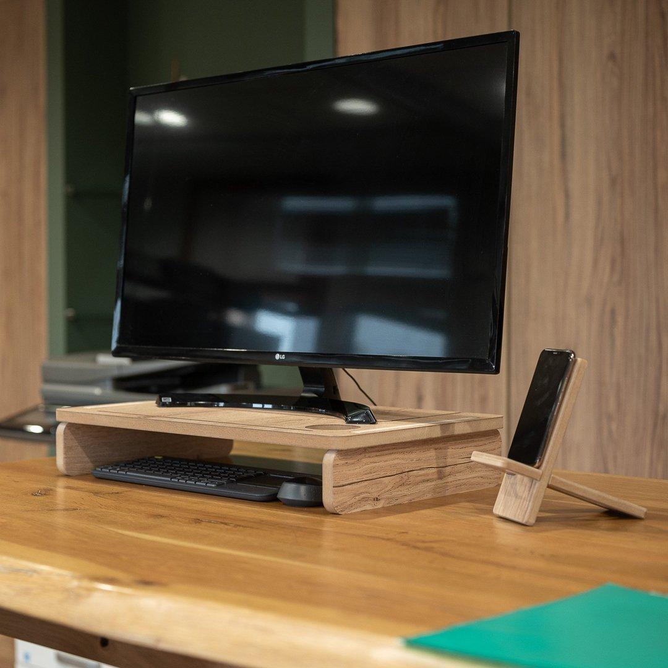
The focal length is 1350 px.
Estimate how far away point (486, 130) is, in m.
1.762
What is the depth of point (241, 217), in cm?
197.1
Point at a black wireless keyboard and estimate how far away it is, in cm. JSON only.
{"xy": [198, 477], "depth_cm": 182.8}
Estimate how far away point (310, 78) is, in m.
1.927
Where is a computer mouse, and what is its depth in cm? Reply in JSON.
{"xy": [301, 492], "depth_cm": 170.6}
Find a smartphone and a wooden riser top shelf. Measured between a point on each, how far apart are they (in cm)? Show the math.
Smartphone: at (541, 406), depth ≈ 166.3 cm
Wooden riser top shelf: at (284, 425), depth ≈ 173.2 cm
Gap in the image plane ≈ 32.2 cm
Depth gap = 173.2 - 166.3 = 6.9 cm
Straight-line distance = √(gap in the image plane² + depth gap²) = √(32.2² + 6.9²) = 32.9 cm
